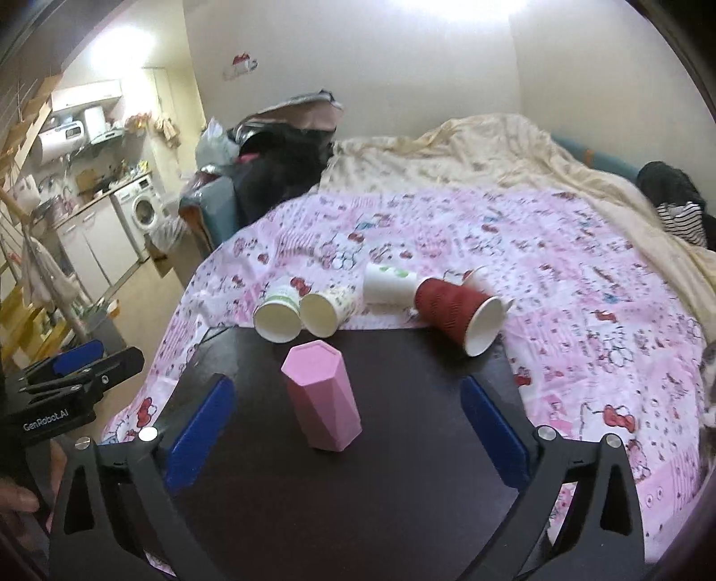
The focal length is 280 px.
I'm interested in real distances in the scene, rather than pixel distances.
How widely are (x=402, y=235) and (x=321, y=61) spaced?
4.525 feet

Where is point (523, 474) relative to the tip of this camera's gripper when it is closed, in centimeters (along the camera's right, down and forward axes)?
(4.9, 1.3, -7.6)

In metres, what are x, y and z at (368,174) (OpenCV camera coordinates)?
(0.097, -0.542, 1.137)

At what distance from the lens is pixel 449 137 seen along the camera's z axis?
1203 millimetres

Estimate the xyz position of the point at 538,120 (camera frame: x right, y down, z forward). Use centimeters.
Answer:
(111.6, -102.6, 105.2)

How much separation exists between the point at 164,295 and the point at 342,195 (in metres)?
1.486

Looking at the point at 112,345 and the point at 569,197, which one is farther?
the point at 112,345

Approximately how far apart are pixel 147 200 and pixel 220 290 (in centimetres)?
261.7

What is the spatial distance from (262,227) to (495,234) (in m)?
0.564

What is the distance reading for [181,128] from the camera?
7.832ft

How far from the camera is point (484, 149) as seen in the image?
3.700 ft

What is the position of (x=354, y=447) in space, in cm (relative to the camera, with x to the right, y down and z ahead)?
(0.9, 16.6, 27.2)

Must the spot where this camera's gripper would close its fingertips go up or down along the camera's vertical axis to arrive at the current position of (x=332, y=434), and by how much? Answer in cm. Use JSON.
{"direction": "down", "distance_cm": 9.7}

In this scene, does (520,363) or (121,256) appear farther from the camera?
(121,256)

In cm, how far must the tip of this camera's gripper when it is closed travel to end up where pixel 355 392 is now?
22.1

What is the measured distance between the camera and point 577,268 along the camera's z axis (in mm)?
426

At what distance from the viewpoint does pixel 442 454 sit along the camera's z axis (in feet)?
0.812

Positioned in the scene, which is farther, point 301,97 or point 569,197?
point 301,97

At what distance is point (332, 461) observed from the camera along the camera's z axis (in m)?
0.261

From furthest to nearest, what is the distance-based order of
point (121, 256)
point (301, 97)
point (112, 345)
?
1. point (121, 256)
2. point (112, 345)
3. point (301, 97)

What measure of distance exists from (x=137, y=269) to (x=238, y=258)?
2386mm

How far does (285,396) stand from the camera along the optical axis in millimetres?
336

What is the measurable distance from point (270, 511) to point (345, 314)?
0.292 metres

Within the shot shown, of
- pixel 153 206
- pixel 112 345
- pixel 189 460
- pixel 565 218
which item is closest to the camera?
pixel 189 460

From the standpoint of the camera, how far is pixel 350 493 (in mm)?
228

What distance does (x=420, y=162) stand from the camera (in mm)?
1160

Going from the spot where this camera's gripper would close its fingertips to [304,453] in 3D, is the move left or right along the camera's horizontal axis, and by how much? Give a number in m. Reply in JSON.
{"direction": "left", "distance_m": 0.048}
